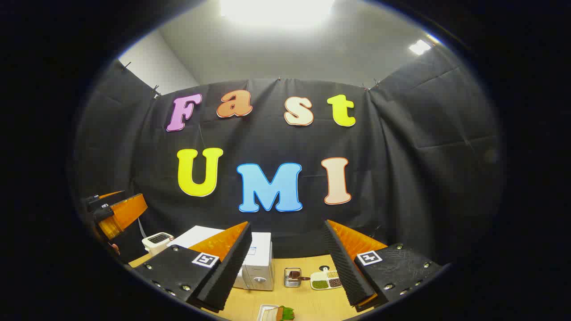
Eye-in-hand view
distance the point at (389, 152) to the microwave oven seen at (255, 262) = 0.97 m
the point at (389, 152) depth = 0.75 m
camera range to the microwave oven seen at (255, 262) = 0.36 m
